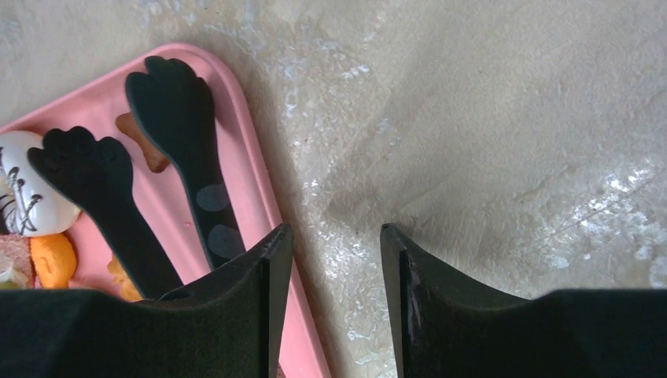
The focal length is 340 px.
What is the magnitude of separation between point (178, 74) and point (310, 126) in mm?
59

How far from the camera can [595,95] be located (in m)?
0.113

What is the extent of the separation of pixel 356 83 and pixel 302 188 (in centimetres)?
5.5

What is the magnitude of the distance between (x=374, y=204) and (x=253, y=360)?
0.284 ft

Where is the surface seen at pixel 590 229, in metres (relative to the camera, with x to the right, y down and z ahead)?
(0.092, 0.013, 0.124)

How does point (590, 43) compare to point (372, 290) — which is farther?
point (372, 290)

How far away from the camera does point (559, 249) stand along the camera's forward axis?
0.129 m

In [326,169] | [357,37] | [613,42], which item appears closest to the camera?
[613,42]

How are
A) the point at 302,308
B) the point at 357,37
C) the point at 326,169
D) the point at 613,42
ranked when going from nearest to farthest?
the point at 613,42
the point at 357,37
the point at 326,169
the point at 302,308

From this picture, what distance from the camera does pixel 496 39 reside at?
0.119 metres

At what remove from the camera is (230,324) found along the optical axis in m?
0.065

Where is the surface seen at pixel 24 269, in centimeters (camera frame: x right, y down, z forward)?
(-22.5, 5.3, 24.0)

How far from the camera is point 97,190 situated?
0.583 ft

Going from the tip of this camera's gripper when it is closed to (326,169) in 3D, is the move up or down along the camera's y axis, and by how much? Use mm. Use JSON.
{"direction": "up", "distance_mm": 27}

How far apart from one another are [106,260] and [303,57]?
0.200 meters

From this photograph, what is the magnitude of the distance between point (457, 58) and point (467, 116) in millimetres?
22

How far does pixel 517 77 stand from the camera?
12.0cm

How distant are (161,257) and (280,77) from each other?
116 mm

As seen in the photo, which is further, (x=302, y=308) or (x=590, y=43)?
(x=302, y=308)

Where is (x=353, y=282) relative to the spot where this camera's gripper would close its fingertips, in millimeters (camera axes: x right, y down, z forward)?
(8, 28, 18)

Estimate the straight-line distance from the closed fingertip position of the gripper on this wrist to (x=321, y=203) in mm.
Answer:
18

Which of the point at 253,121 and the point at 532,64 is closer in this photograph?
the point at 532,64

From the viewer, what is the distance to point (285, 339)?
0.193 metres

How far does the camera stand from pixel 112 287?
240 mm

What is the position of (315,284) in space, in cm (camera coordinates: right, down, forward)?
(-1.3, 4.6, 17.7)

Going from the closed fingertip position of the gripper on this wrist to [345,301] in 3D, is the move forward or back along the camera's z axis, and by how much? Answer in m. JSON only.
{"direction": "forward", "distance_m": 0.022}

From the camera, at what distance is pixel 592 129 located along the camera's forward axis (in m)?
0.116
